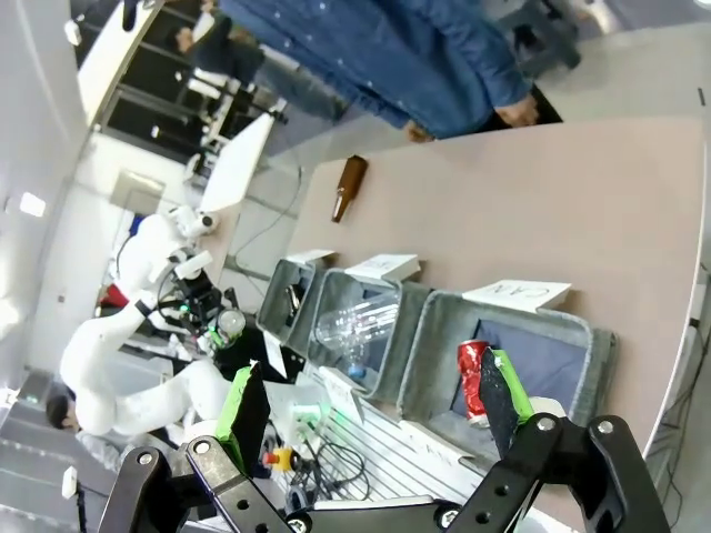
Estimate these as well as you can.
the spot at pixel <521, 191> observed depth:
685 millimeters
excess range of the spot at pixel <527, 198> relative to the spot at pixel <663, 257>:
250 millimeters
camera-to-spot at pixel <449, 385> distance:
643 millimeters
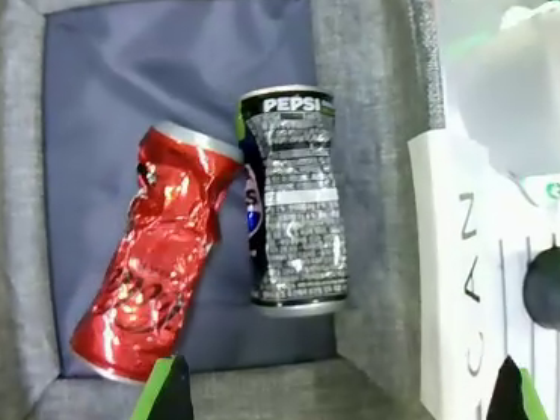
the spot at pixel <67, 61> observed depth:
289 millimeters
camera-to-spot at pixel <65, 115> distance:
287 millimeters
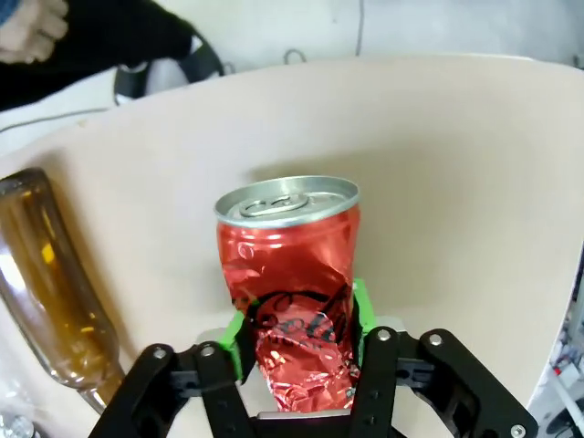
the spot at pixel <71, 165> observed depth:
170 millimeters
camera-to-spot at pixel <440, 194> distance:
139 millimeters
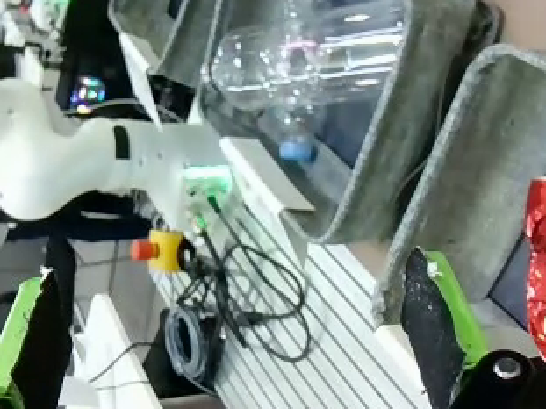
the spot at pixel <243, 290> observed depth:
984 millimeters
camera-to-spot at pixel <95, 18> distance:
1855 millimeters
